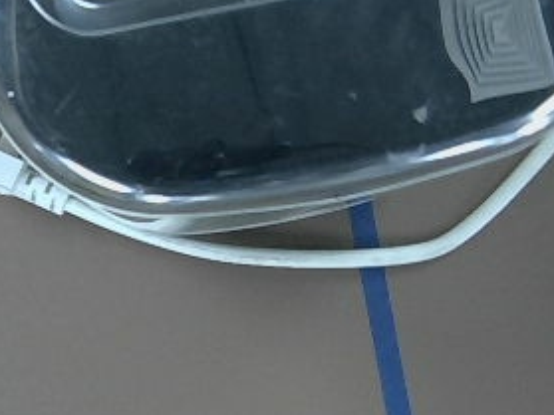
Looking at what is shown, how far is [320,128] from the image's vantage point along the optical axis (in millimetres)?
211

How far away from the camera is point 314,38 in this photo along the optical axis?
0.690 ft

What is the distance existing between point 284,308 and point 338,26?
0.655 feet

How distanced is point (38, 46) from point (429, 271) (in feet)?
0.77

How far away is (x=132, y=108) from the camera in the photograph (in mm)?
206

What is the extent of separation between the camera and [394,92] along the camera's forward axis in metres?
0.21

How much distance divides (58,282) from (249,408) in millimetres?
97

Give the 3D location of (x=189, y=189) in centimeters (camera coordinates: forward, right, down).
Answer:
(20.9, -2.0, -0.4)

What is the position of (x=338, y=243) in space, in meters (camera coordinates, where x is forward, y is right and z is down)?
(0.396, 0.026, 0.015)

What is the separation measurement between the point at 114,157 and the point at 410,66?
0.07 meters

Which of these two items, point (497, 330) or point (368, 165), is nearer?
point (368, 165)

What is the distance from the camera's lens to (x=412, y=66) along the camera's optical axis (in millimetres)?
212

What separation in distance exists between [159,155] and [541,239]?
0.788 feet

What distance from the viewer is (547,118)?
21.5cm

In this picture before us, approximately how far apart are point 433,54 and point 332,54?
0.02m

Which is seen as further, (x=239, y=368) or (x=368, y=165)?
(x=239, y=368)

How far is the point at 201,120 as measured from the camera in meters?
0.21

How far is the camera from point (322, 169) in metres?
0.21

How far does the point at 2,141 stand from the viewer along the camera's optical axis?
0.38 m

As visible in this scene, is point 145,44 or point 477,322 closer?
point 145,44

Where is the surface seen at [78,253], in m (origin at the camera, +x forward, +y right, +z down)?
(0.386, -0.084, 0.019)
